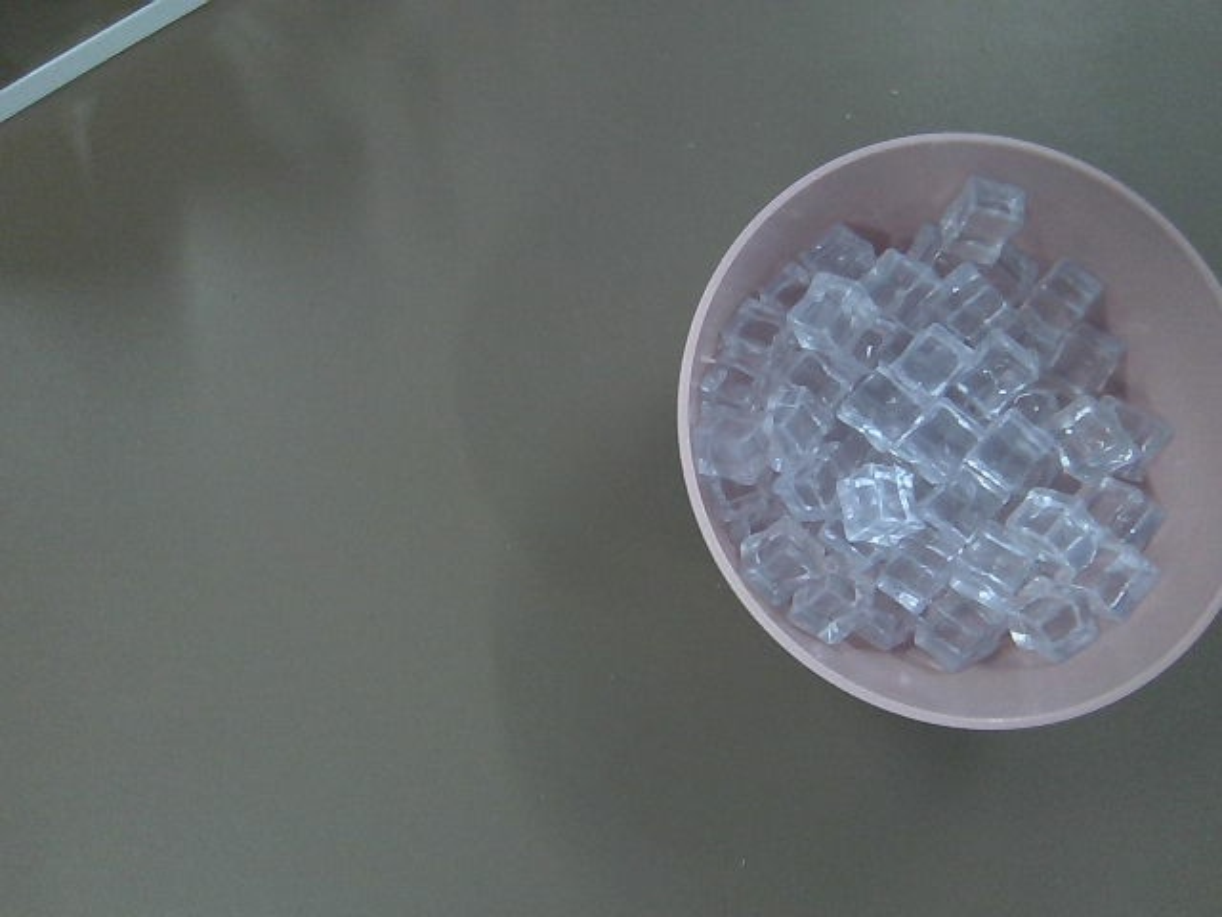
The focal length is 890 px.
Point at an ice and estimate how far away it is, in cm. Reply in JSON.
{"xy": [875, 495], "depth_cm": 32.6}
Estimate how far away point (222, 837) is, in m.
0.352
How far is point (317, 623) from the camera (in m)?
0.365
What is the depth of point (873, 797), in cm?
36.6
